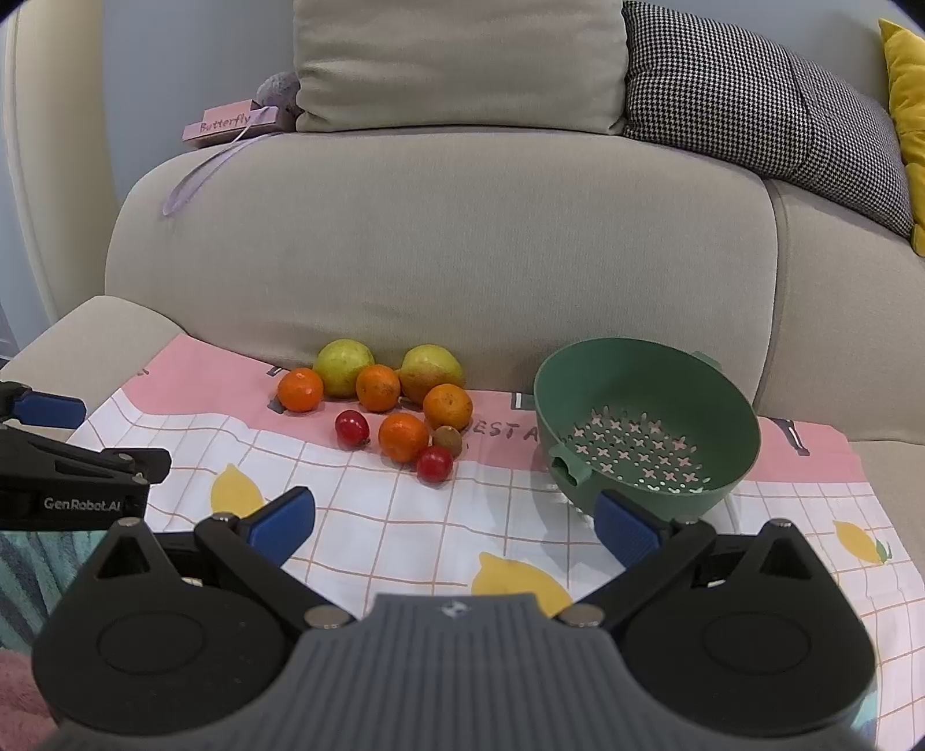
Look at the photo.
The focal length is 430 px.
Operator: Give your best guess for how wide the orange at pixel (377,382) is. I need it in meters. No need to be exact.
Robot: roughly 0.04 meters
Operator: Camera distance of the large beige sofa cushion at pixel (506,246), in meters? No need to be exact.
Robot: roughly 0.40 meters
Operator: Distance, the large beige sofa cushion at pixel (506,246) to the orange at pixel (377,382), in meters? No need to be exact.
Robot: roughly 0.18 meters
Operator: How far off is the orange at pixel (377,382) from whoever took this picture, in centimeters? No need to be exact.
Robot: roughly 39 centimeters
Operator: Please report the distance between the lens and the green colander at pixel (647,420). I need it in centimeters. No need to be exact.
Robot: roughly 40 centimeters
